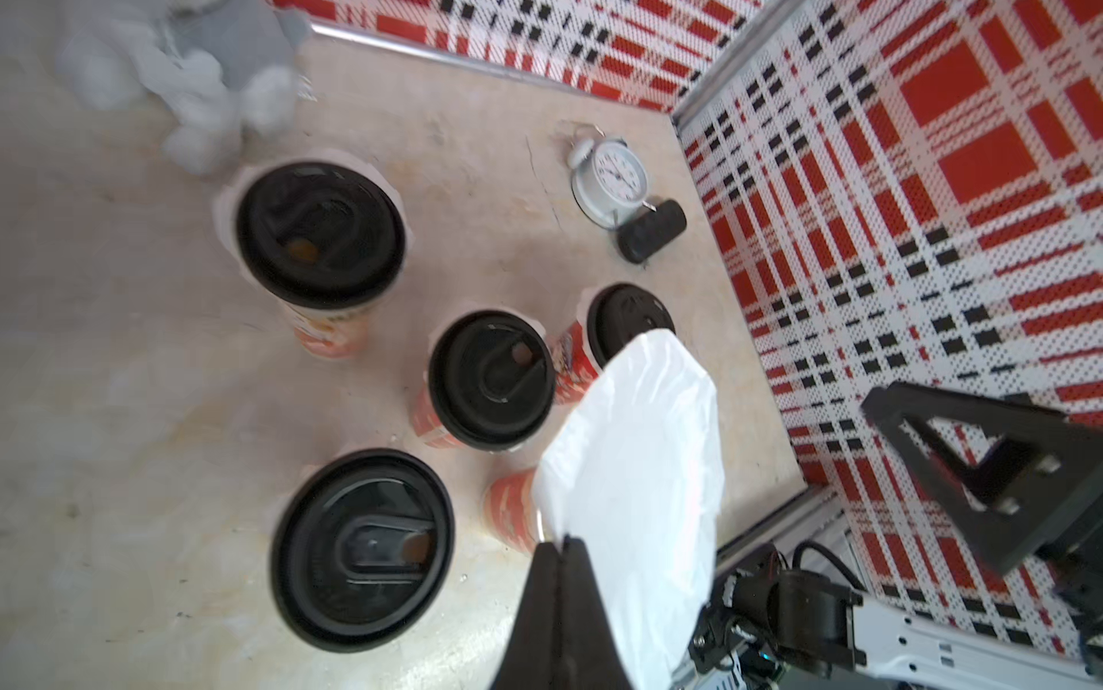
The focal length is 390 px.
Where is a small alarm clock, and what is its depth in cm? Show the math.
Pixel: (610, 176)
Endpoints: (582, 140), (631, 217)
Apparent size = sqrt((631 - 582)^2 + (217 - 140)^2) = 91 px
True size ≈ 12.7 cm
Depth = focal length * true size / apparent size = 390 * 12.7 / 91 = 54.4 cm
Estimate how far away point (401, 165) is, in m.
0.468
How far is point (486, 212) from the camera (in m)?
0.509
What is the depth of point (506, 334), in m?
0.259
